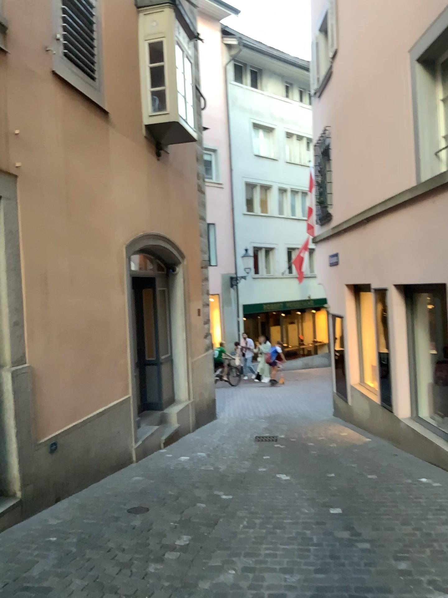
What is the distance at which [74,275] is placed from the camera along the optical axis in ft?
16.4

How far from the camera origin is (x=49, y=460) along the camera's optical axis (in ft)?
14.4

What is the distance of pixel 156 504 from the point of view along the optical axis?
434 centimetres

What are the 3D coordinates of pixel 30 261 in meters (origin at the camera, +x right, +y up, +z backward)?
(-1.65, 0.26, -4.28)

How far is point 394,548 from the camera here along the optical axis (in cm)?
329

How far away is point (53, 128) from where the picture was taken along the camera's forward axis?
186 inches

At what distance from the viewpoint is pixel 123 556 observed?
10.8 feet

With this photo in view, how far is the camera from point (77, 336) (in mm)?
4980

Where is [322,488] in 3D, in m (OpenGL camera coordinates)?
(0.94, -1.85, -4.74)

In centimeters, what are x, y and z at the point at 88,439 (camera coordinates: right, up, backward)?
(-133, -146, -497)

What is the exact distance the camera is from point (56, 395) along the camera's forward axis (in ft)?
15.0

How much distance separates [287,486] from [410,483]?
119cm

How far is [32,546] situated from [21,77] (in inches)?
144

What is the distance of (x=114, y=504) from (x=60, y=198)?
9.31ft

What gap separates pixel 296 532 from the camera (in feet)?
12.0

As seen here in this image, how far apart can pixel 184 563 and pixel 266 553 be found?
0.54 metres
